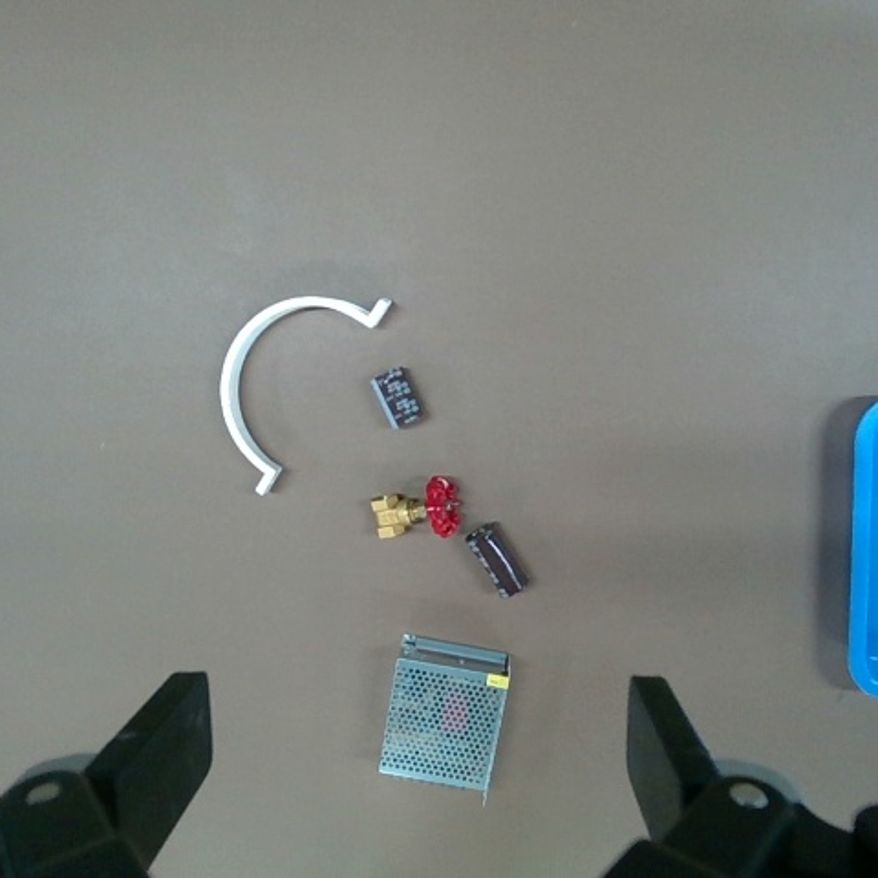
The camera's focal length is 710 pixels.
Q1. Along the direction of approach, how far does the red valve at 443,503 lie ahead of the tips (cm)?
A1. 42.2 centimeters.

